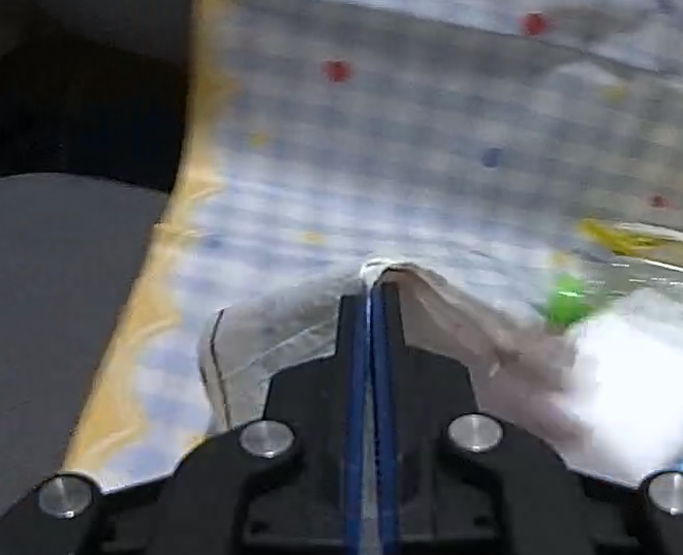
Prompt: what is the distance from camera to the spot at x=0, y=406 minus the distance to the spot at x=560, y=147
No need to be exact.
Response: -6 inches

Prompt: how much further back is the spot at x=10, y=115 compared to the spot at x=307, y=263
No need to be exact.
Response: 17 inches

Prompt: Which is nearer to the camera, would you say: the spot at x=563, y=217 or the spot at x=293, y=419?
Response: The spot at x=293, y=419

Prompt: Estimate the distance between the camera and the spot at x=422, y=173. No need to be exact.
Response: 17 inches

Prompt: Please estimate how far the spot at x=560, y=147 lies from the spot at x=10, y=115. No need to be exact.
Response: 30 inches

